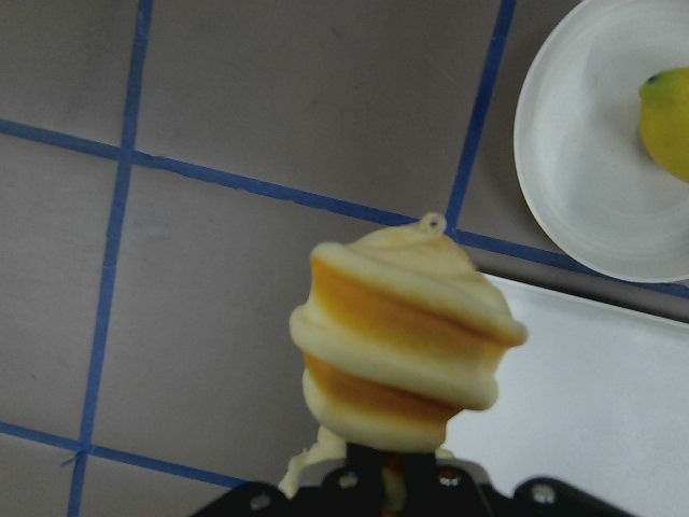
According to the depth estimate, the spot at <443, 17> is 331 mm from the camera.
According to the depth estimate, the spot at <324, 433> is 139 mm from the camera.
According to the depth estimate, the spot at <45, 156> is 358 mm from the camera.
